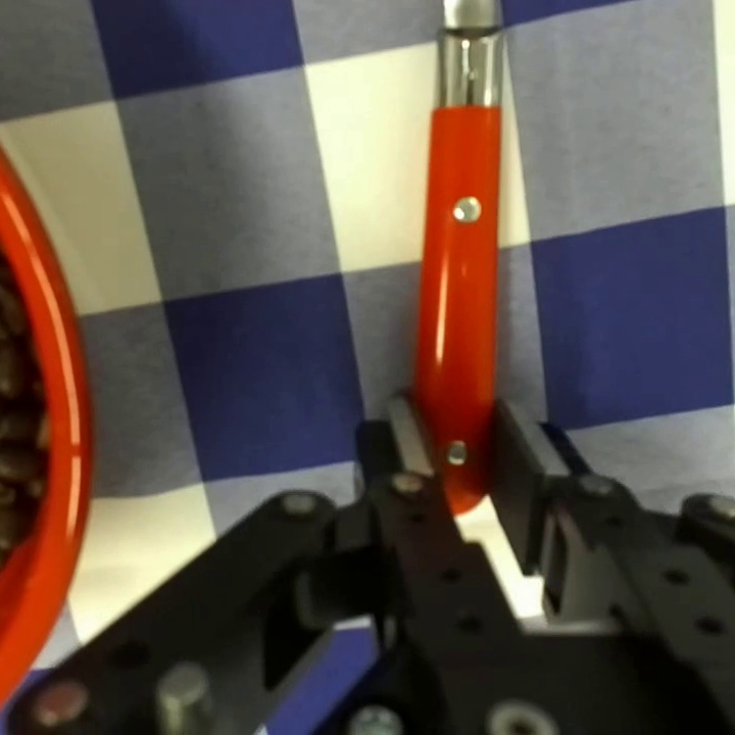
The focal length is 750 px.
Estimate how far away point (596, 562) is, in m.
0.11
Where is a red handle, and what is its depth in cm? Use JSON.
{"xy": [460, 287], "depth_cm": 15.3}
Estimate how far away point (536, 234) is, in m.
0.16
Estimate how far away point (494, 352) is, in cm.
16.0
